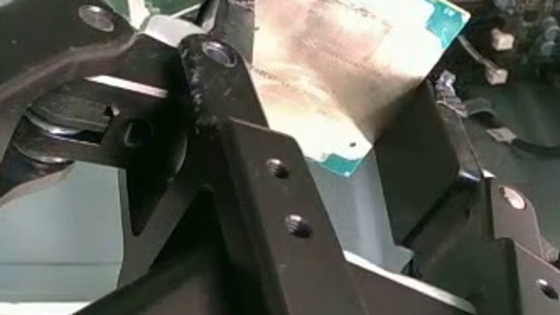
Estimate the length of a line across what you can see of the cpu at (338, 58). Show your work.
Real span ≈ 3.7 cm
Edge pixels: (253, 12), (404, 94)
Span in pixels = √((404 - 253)² + (94 - 12)²) = 172 px
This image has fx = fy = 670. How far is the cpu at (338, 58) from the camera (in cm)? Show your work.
Distance from the camera = focal length · real span / span in pixels = 670 · 3.7 / 172 = 14.4 cm
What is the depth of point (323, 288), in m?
0.07
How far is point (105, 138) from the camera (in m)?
0.10
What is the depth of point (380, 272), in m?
0.09
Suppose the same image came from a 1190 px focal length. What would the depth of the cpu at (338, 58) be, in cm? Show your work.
Distance from the camera = focal length · real span / span in pixels = 1190 · 3.7 / 172 = 25.6 cm
